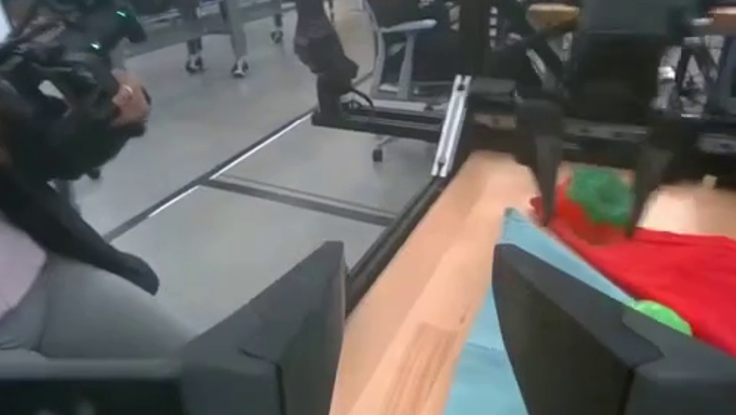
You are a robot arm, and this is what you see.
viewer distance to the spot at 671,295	0.415 meters
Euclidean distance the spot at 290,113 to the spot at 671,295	3.364 meters
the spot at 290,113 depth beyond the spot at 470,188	2.953 meters
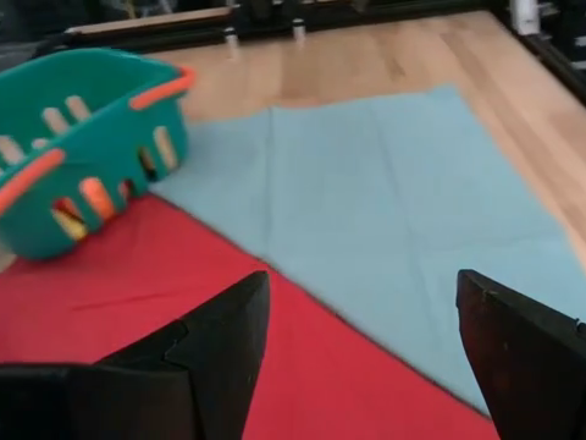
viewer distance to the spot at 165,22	0.692 meters
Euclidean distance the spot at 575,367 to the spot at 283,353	0.207 meters
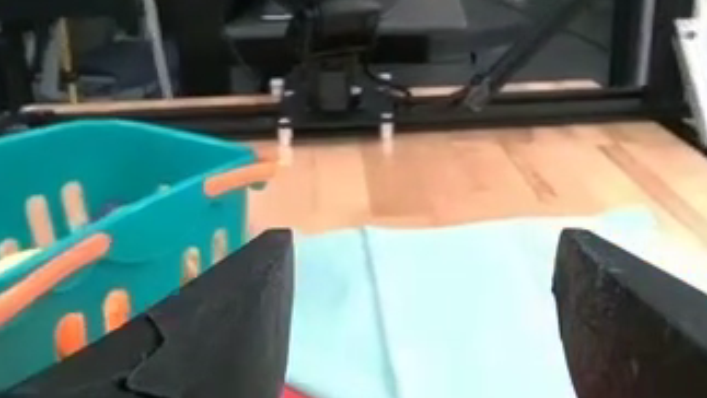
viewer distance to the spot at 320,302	0.452 meters
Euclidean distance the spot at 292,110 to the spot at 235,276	0.693 meters
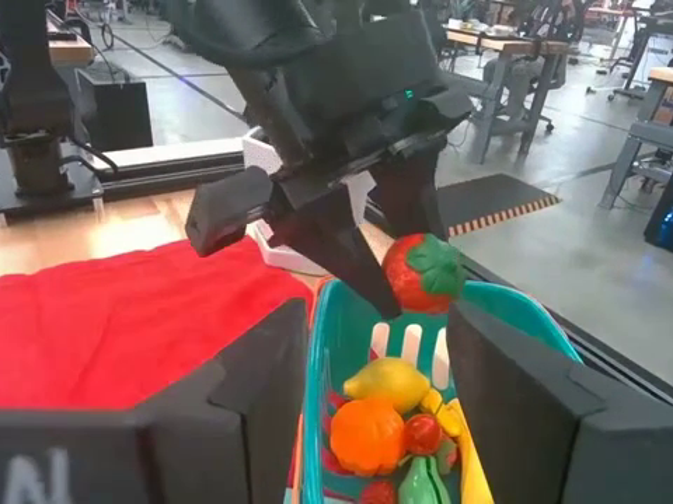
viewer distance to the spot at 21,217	0.549 meters
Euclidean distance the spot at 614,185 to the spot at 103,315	3.329 meters
